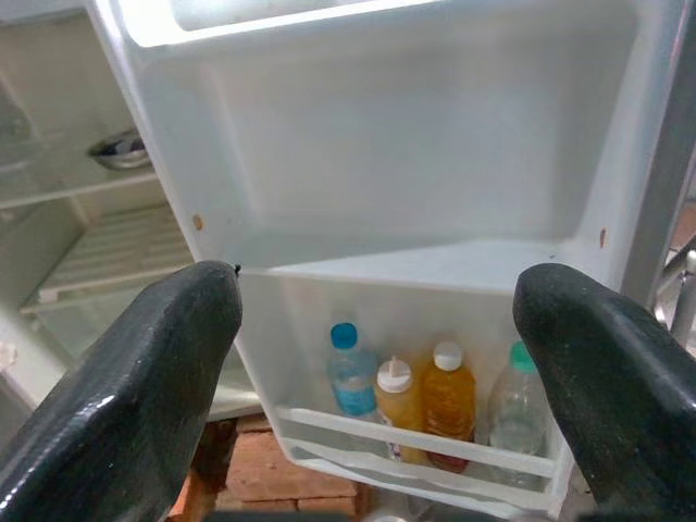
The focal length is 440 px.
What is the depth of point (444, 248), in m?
0.415
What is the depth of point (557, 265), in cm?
9.0
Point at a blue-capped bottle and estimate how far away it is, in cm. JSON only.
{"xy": [351, 363], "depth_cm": 52.0}
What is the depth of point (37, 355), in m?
0.725
